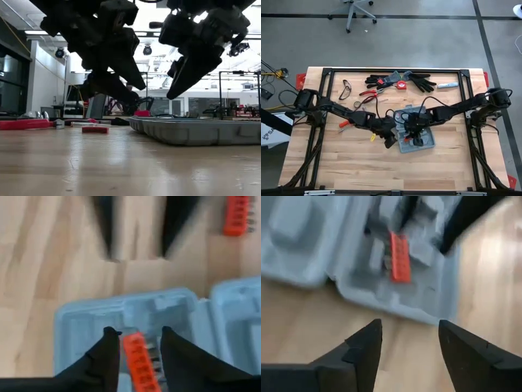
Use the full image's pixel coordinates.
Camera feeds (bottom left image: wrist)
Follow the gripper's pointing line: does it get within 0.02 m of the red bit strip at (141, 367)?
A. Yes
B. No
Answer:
B
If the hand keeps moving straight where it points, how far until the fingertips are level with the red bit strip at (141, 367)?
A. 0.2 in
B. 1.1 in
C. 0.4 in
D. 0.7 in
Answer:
B
